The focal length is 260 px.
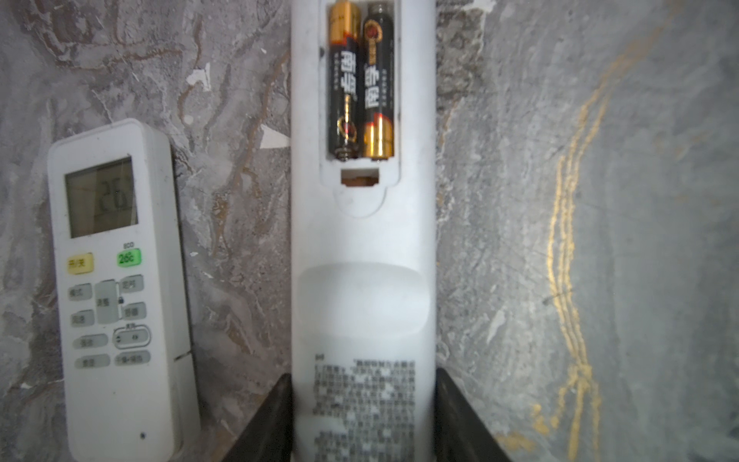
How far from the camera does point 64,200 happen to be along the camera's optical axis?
0.11 meters

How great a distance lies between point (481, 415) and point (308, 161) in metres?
0.10

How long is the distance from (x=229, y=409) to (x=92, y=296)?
0.242 ft

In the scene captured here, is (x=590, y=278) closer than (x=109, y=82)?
Yes

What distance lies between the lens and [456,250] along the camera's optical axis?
9.7 cm

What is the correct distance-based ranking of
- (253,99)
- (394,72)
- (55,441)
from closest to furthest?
(394,72) < (253,99) < (55,441)

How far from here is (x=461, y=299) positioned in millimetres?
96

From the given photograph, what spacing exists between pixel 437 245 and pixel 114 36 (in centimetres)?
18.5

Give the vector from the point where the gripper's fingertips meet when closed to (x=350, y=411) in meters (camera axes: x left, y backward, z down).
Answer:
(0.003, 0.012, 0.000)

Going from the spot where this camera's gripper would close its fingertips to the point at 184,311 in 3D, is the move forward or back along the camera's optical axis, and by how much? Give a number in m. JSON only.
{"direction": "forward", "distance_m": 0.019}

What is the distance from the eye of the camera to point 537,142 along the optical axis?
9.2 cm

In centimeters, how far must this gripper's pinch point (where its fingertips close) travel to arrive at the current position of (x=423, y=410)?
2.4

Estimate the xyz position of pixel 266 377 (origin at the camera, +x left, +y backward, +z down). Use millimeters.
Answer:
(41, -111, 55)

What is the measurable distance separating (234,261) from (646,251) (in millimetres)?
153

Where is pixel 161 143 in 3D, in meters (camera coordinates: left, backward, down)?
(0.087, -0.113, -0.039)

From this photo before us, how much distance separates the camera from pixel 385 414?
81 mm

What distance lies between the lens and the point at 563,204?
0.09 m

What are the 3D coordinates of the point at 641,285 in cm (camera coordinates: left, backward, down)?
(-9.2, -8.5, 1.4)

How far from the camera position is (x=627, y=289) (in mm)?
86

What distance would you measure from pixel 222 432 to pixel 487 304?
4.88 inches

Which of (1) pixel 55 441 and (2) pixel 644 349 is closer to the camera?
(2) pixel 644 349

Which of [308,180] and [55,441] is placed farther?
[55,441]

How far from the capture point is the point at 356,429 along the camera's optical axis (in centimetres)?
8.2

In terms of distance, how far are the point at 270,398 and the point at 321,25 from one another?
113mm

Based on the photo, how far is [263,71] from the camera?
0.11 meters

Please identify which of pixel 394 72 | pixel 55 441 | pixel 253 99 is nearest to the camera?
pixel 394 72

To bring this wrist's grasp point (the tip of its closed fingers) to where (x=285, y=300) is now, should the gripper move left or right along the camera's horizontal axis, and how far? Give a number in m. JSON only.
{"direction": "left", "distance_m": 0.032}
